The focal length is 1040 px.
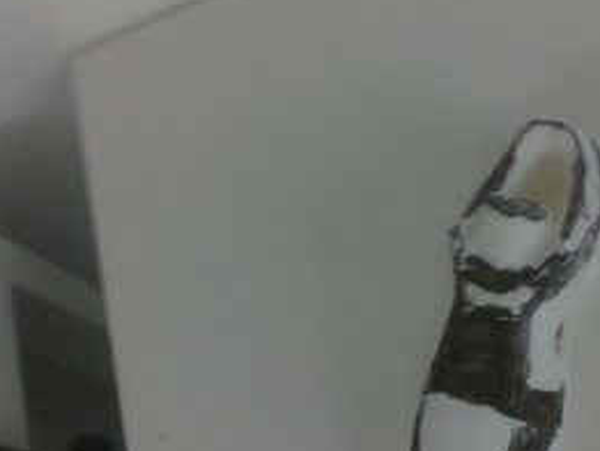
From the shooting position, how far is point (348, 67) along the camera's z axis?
52.7 centimetres

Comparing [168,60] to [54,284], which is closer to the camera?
[168,60]

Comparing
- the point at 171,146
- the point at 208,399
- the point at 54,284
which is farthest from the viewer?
the point at 54,284

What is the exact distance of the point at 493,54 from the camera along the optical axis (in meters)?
0.49

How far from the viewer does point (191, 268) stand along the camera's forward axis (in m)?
0.52

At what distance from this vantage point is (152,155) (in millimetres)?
556

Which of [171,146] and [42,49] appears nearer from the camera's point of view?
[171,146]

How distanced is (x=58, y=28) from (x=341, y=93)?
0.571ft

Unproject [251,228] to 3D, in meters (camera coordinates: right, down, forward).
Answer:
(-0.024, 0.002, 0.513)

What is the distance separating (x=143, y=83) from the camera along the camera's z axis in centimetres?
57.8

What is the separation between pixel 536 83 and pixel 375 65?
0.08 metres

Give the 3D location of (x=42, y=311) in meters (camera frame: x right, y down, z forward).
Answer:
(-0.159, 0.054, 0.655)

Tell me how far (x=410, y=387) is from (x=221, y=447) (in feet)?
0.30

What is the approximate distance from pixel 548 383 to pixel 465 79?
17.0 centimetres

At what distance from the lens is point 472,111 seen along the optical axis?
48.8 cm

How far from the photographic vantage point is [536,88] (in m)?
0.48

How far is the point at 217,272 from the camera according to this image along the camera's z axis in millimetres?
511

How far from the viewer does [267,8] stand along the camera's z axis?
563mm

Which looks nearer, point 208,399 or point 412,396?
point 412,396

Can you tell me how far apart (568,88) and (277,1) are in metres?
0.17

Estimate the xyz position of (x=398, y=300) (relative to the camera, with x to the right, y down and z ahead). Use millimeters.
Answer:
(44, 34, 465)

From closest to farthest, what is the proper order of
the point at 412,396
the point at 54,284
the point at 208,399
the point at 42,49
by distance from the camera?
the point at 412,396, the point at 208,399, the point at 42,49, the point at 54,284

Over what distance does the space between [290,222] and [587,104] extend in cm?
14.9
